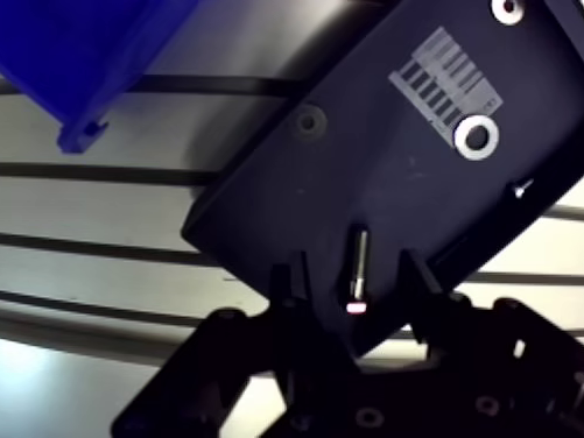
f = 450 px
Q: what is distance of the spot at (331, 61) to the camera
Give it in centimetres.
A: 18.2 cm.
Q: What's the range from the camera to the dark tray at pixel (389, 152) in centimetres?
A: 21.2 cm.
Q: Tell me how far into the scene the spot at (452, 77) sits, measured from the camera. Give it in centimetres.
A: 19.3 cm.
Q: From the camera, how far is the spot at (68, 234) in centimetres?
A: 24.2 cm.
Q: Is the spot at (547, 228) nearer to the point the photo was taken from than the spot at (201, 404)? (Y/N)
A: N.
